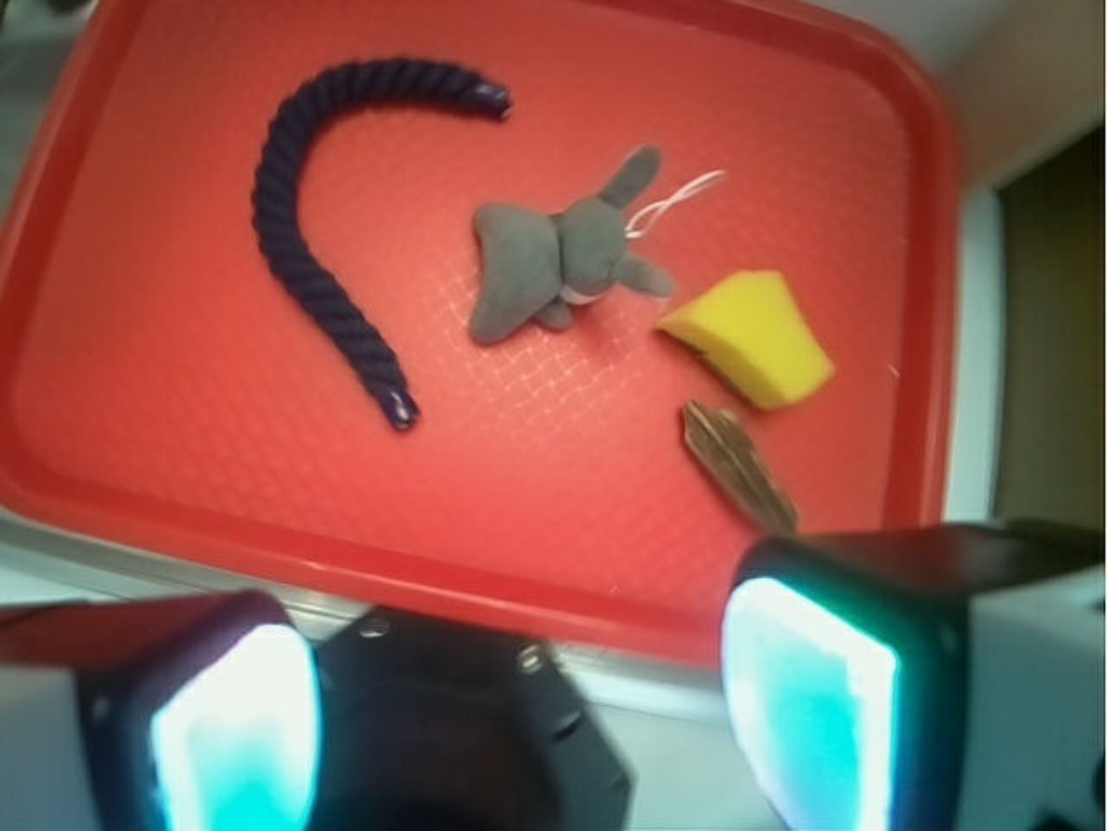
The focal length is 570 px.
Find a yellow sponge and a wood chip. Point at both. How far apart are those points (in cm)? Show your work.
Yellow sponge: pixel (753, 340), depth ≈ 22.0 cm
Wood chip: pixel (739, 464), depth ≈ 22.5 cm
Gap across the image ≈ 4.9 cm
Depth gap = 22.5 - 22.0 = 0.5 cm
Total distance = √(gap across the image² + depth gap²) = √(4.9² + 0.5²) = 4.9 cm
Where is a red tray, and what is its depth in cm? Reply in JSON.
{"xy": [208, 431], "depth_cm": 22.4}
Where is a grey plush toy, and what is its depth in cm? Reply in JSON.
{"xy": [554, 262], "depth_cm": 21.1}
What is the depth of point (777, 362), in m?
0.22
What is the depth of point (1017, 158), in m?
0.22
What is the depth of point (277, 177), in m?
0.23
